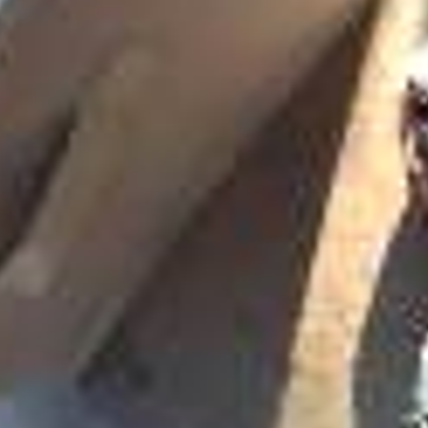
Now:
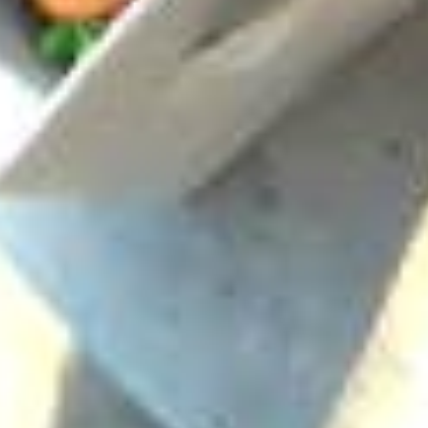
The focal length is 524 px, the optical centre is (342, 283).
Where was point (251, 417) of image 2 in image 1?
out of view
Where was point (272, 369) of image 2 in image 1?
out of view
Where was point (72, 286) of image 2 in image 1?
out of view
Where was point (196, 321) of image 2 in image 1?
out of view
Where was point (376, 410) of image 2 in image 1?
out of view
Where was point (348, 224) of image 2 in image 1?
[217, 403]
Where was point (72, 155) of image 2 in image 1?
out of view
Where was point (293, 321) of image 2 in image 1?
out of view
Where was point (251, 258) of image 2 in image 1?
out of view
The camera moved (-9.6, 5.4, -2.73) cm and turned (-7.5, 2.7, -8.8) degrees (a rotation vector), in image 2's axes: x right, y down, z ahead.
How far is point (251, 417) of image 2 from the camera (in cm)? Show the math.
Same point in image 1: out of view, so can't triangulate
Depth by eye ≈ 37.5 cm
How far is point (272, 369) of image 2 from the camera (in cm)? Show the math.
Same point in image 1: out of view, so can't triangulate
Depth by eye ≈ 36.0 cm
